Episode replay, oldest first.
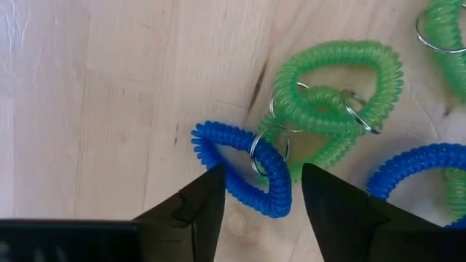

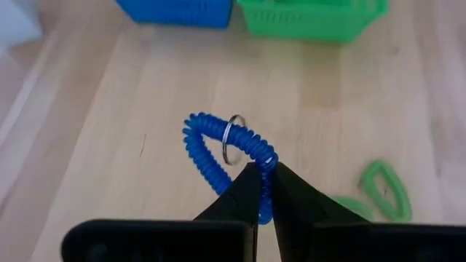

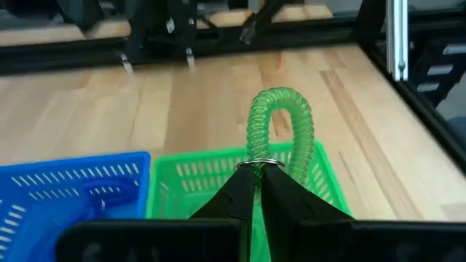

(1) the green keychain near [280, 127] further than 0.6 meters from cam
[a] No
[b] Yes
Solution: [a] No
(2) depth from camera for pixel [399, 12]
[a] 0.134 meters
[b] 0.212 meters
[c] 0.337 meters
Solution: [c] 0.337 meters
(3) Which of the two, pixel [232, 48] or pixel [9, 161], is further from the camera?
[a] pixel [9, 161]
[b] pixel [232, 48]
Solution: [b] pixel [232, 48]
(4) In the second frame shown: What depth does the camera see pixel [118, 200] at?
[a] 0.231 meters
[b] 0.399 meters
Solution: [a] 0.231 meters
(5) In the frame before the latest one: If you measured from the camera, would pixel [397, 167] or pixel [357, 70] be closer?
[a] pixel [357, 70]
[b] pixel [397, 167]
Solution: [b] pixel [397, 167]
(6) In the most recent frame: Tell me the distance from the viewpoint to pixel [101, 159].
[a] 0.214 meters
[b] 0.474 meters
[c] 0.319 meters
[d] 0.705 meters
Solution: [a] 0.214 meters
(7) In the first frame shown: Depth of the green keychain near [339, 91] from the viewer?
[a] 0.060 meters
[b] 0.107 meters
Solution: [b] 0.107 meters
